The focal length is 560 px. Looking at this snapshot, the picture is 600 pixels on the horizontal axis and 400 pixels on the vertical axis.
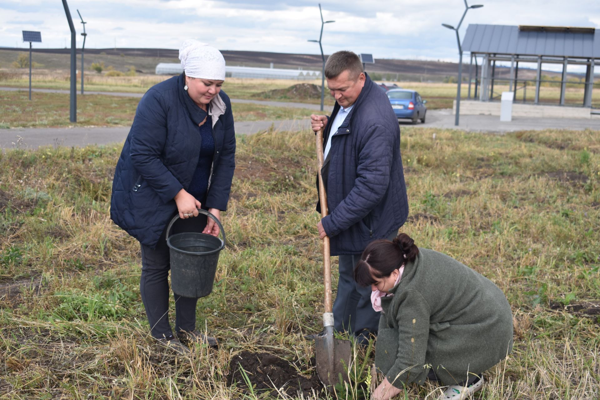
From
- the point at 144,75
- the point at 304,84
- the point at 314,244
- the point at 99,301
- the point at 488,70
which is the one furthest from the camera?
the point at 144,75

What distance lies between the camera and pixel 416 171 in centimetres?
959

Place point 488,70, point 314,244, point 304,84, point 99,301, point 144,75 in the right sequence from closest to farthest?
1. point 99,301
2. point 314,244
3. point 488,70
4. point 304,84
5. point 144,75

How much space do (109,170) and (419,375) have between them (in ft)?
19.3

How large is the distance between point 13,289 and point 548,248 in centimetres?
461

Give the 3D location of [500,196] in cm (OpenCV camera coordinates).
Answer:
(274, -4, 764)

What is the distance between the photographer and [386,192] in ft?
10.3

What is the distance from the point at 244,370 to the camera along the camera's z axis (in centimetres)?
294

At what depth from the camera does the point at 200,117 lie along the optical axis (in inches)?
118

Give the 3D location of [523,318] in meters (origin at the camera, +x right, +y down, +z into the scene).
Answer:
(1.51, 0.80, 3.78)

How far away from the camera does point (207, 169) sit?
10.7 feet

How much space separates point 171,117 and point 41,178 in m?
4.55

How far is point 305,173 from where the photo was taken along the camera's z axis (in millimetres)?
8508

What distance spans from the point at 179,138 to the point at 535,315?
2740mm

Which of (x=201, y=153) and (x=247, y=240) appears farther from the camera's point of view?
(x=247, y=240)

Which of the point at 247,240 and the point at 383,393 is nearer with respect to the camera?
the point at 383,393

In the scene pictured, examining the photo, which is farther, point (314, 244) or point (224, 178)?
point (314, 244)

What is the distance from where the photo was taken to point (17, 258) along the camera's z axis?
4.63m

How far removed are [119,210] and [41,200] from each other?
3601 millimetres

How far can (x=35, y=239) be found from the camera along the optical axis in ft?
16.8

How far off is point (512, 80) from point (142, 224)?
2559 centimetres

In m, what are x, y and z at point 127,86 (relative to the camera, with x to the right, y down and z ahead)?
(-11.72, -7.75, 38.12)

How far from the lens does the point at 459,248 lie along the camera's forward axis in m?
5.23
